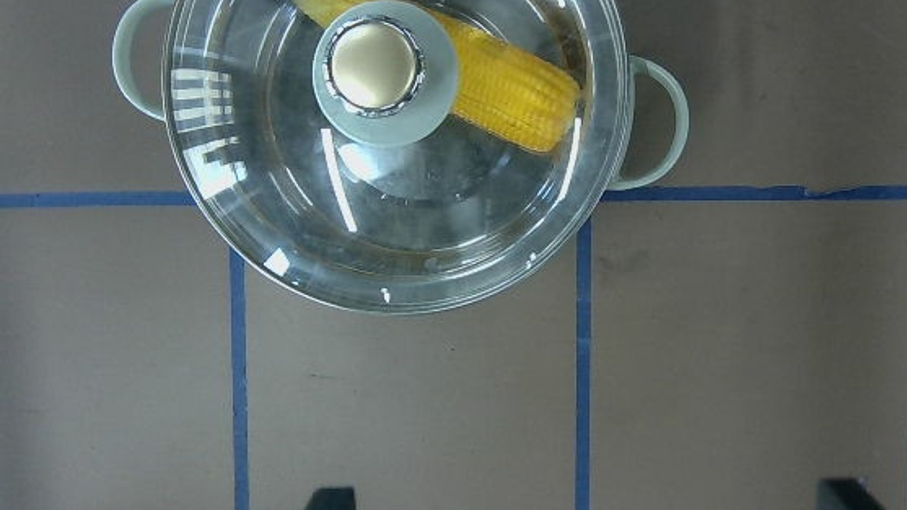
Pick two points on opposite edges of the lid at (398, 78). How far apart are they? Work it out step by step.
True size ≈ 23.9 cm
Edges: (167, 102), (624, 56)
Size in pixels = √((624 - 167)² + (102 - 56)²) = 459 px
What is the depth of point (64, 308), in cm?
53.0
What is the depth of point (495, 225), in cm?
43.6
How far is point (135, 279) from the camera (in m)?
0.529
